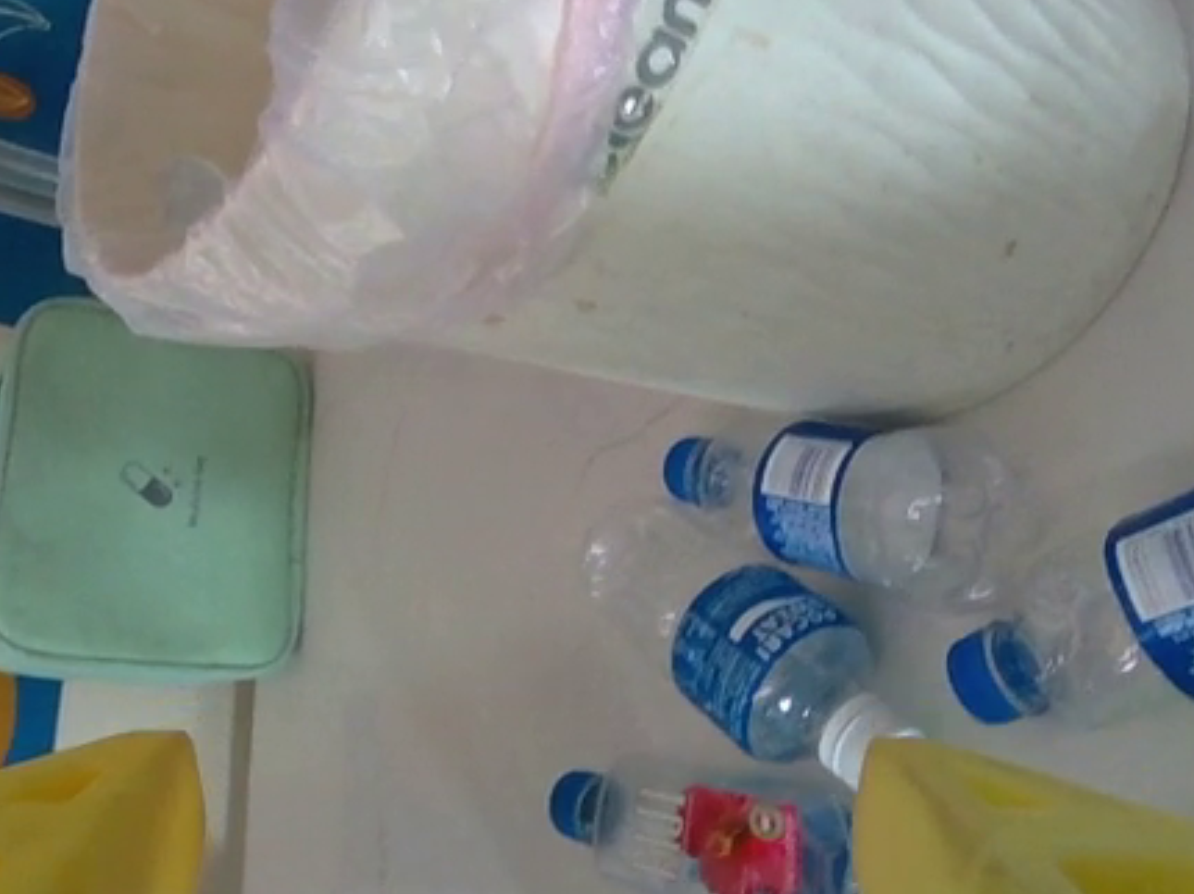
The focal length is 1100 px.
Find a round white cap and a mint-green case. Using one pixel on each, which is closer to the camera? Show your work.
Round white cap: pixel (837, 742), depth ~ 37.4 cm
Mint-green case: pixel (120, 512), depth ~ 74.3 cm
Comparison: 37.4 < 74.3
Closer to the camera: round white cap
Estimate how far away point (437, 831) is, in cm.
62.2
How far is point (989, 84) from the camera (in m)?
0.290
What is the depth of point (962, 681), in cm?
35.3
